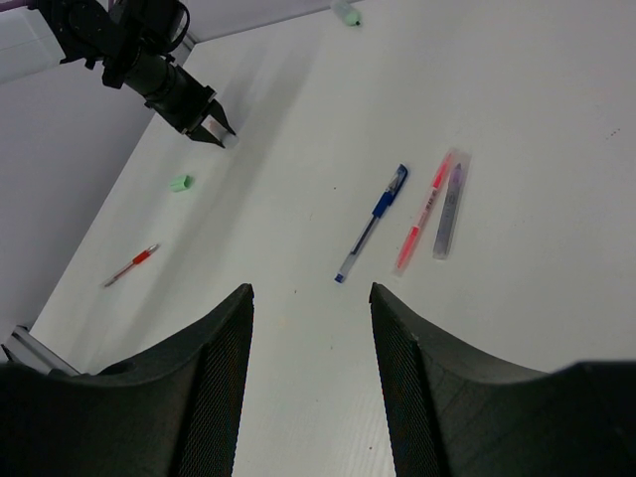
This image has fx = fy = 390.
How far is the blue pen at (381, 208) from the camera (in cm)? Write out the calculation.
True size ≈ 14.8 cm
Opposite edges: (339, 281), (406, 167)
Size in the image = sqrt((406 - 339)^2 + (281 - 167)^2) = 132 px
Distance = focal length * true size / size in the image = 390 * 14.8 / 132 = 43.7 cm
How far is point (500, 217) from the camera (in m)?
0.363
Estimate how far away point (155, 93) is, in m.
0.510
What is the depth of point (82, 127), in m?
0.783
